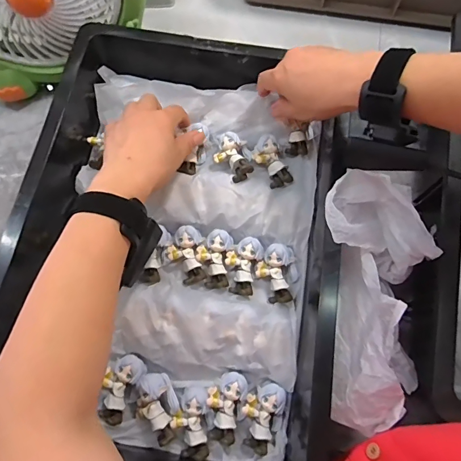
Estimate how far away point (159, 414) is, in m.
0.35
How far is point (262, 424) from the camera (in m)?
0.35
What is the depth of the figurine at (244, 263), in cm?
40.3
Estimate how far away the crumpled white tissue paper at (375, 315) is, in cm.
33.8
